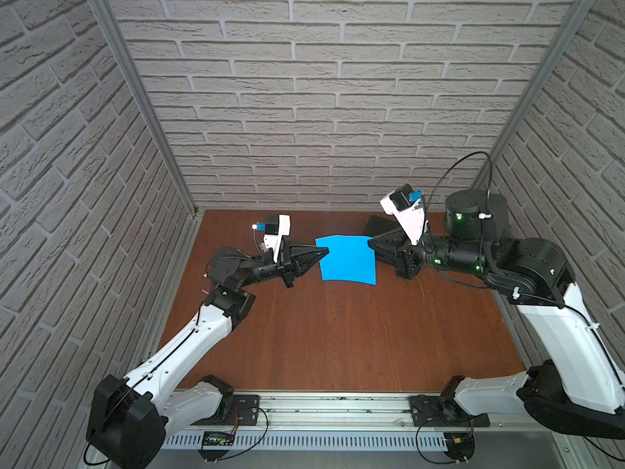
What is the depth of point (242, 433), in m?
0.725
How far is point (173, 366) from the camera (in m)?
0.445
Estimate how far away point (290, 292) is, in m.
0.983
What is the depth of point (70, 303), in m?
0.641
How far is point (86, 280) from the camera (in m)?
0.683
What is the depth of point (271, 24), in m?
0.746
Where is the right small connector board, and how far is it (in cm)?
(460, 445), 70.6 cm
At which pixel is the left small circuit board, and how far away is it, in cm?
(218, 438), 73.8 cm
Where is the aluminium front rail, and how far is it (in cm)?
(280, 411), 77.1 cm
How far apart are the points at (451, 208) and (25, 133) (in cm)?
75.6
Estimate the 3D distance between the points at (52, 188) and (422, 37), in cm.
96.4
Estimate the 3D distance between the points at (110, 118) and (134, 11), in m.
0.276
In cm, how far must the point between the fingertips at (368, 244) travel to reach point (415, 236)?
10.4
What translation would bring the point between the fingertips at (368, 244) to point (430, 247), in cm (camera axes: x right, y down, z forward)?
7.6, 0.3, -10.6
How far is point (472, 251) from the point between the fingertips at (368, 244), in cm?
18.8
